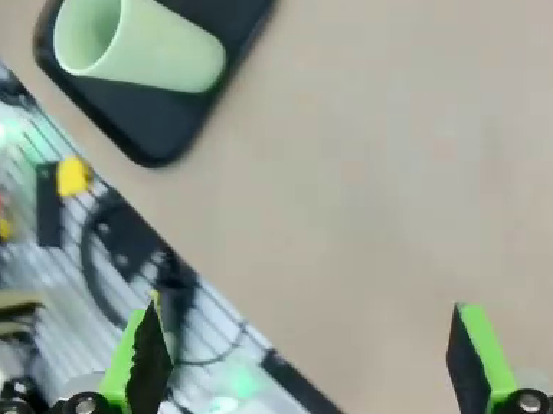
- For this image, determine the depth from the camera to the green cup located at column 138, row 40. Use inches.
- ~15.6 inches
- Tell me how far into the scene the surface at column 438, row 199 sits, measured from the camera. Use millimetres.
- ~423 millimetres
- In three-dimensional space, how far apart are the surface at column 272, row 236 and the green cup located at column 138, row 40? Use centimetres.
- ~21.8 centimetres
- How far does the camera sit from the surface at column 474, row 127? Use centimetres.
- ~40.7 centimetres
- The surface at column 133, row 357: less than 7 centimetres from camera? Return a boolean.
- false
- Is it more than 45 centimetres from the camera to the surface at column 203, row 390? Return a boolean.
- true
